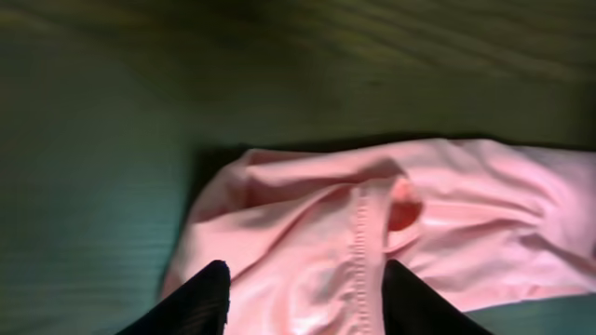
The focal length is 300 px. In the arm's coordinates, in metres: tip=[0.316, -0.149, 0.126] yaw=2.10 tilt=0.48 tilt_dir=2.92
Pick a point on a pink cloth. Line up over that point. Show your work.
Pink cloth: at (470, 208)
Spot straight below the gripper: (246, 206)
Gap right in the image: about 0.207 m
Gap up in the image: about -0.022 m
Image right, in the arm's axes = (cos(yaw), sin(yaw)) = (cos(2.10), sin(2.10)) = (-0.505, 0.863)
Image up, in the arm's axes = (-sin(yaw), cos(yaw)) = (-0.863, -0.505)
Move = gap right * image right + gap up * image up = 0.207 * (-0.505, 0.863) + (-0.022) * (-0.863, -0.505) = (-0.086, 0.190) m
New position = tip + move = (0.316, -0.149) + (-0.086, 0.190) = (0.230, 0.041) m
Length of the move = sqrt((-0.086)^2 + 0.190^2) = 0.209 m
Lined up before the move (within 0.02 m)? 0.209 >= 0.02, so no
